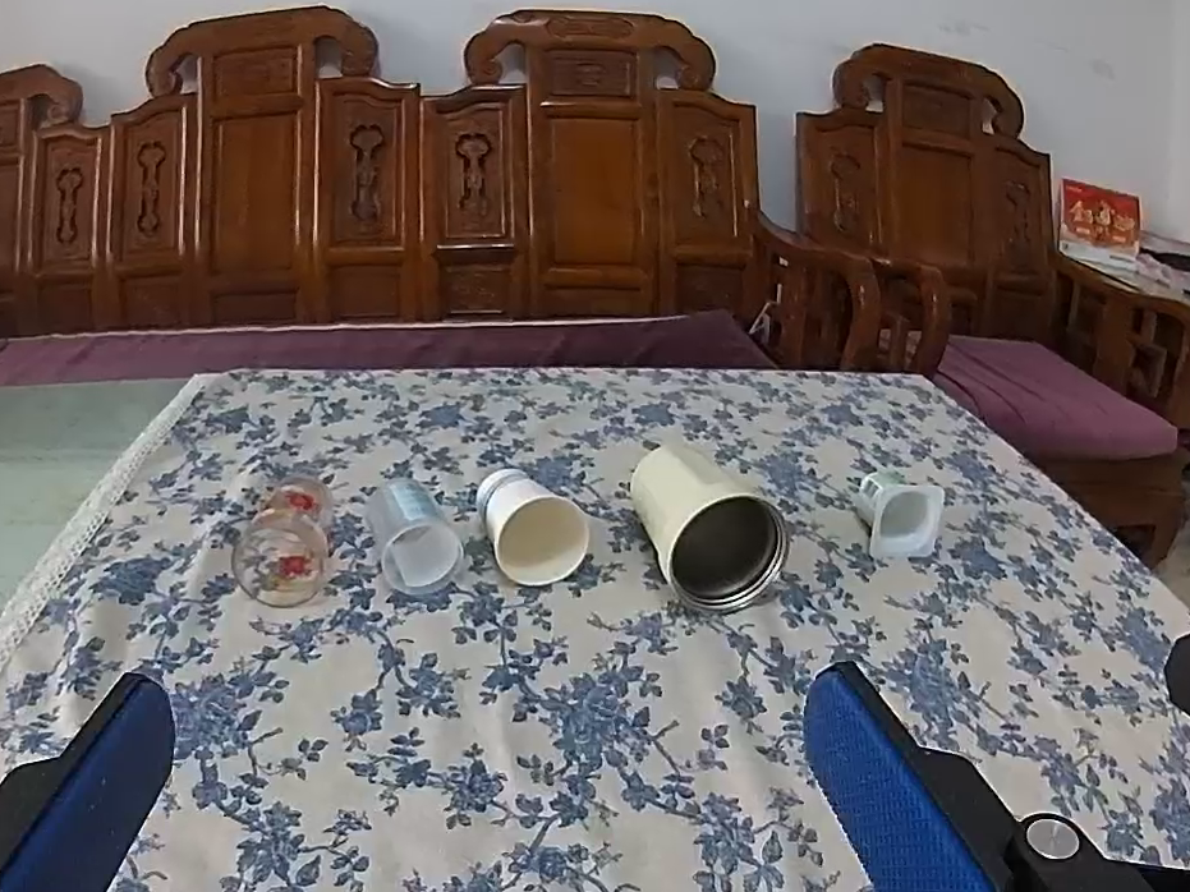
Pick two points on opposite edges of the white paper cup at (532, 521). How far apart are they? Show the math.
Real size ≈ 6.6 cm
Opposite edges: (502, 571), (550, 492)
Apparent size = √((550 − 502)² + (571 − 492)²) = 92 px
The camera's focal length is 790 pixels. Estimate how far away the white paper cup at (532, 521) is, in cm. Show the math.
Depth = focal length × real size ÷ apparent size = 790 × 6.6 ÷ 92 = 56.7 cm
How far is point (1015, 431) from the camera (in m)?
1.06
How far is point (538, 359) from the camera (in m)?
1.35
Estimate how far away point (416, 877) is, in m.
0.34
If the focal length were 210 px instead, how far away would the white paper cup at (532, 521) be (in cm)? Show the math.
Depth = focal length × real size ÷ apparent size = 210 × 6.6 ÷ 92 = 15.1 cm
